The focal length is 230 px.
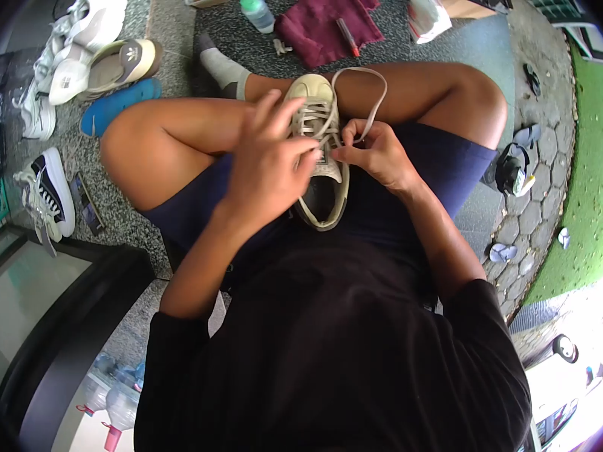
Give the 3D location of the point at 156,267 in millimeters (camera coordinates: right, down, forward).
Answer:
(-335, 96, 453)

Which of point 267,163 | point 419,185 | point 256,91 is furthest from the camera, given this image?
point 256,91

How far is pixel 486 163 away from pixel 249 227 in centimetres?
36.3

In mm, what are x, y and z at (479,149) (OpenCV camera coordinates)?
(261, -113, 250)

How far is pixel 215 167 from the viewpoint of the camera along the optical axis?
12.68 inches

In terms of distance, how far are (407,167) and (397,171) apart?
1.9 cm

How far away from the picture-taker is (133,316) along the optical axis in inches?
22.81

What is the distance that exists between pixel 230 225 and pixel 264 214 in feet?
0.135

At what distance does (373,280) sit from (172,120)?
0.354m

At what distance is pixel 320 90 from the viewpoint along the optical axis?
308 millimetres

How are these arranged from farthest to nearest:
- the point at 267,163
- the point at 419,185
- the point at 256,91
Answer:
1. the point at 256,91
2. the point at 419,185
3. the point at 267,163

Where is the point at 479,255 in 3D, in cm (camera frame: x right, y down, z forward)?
(72.5, 11.9, 72.8)

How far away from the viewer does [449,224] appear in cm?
29.1

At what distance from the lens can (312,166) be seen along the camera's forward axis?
0.285m

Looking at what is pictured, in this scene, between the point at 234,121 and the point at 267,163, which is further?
the point at 234,121

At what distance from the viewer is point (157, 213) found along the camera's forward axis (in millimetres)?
320

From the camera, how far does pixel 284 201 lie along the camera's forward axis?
0.862ft

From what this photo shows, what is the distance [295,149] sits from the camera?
9.80 inches

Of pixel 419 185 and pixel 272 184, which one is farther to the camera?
pixel 419 185

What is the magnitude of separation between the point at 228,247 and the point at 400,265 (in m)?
0.264

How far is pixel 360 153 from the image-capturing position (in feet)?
0.915

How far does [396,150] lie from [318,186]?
0.148 meters
